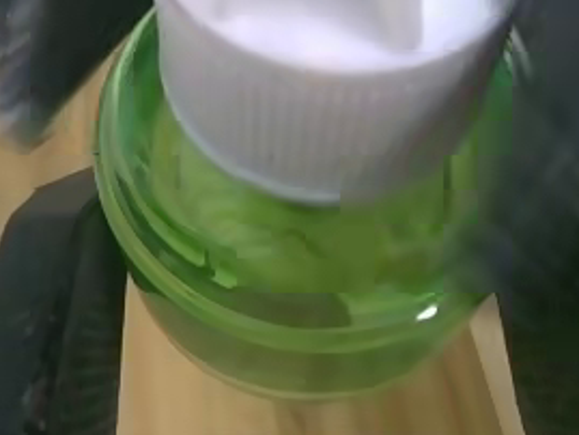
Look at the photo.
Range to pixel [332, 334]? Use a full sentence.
Along the camera's viewing axis, pixel [332, 334] is 75 millimetres out.
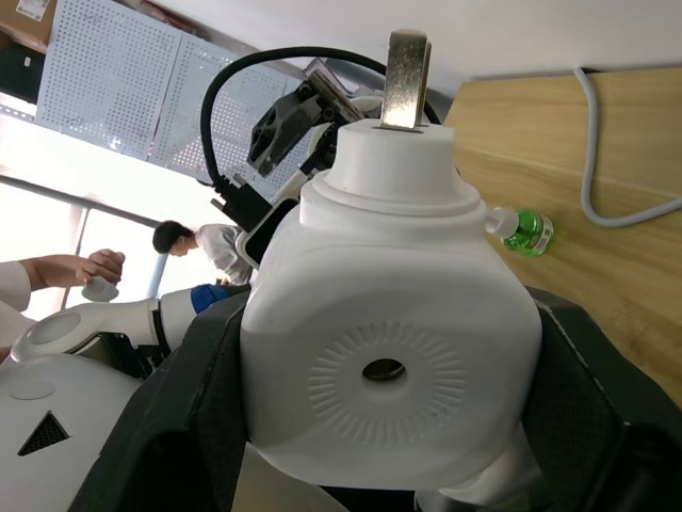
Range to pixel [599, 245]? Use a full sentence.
Along the camera's viewing axis, pixel [599, 245] is 352 millimetres out.
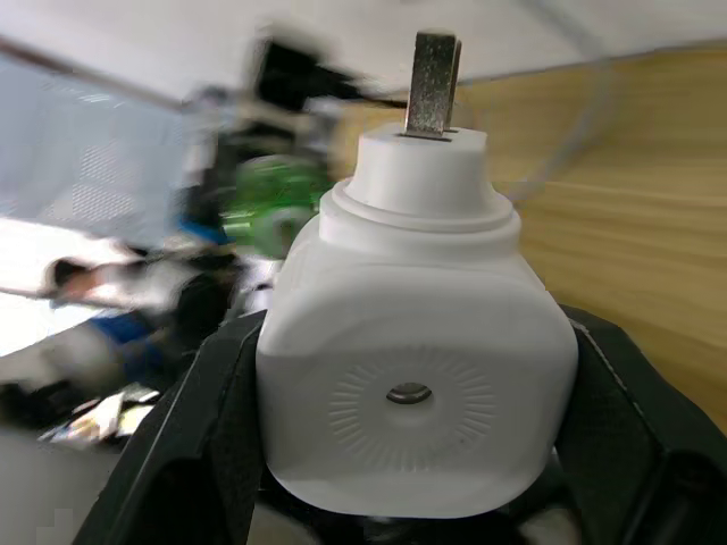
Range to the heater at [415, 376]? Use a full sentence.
Along the camera's viewing axis, the heater at [415, 376] is 76 millimetres out.
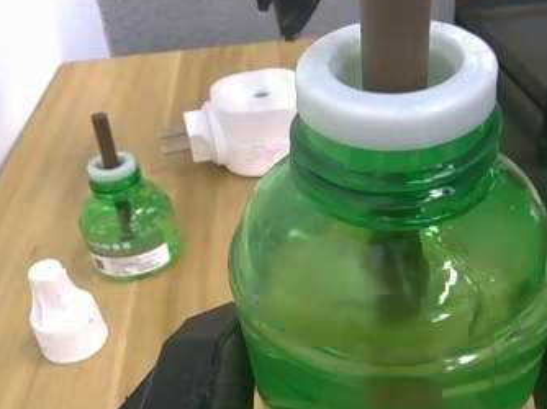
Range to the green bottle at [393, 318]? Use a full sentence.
Along the camera's viewing axis, the green bottle at [393, 318] is 70 millimetres out.
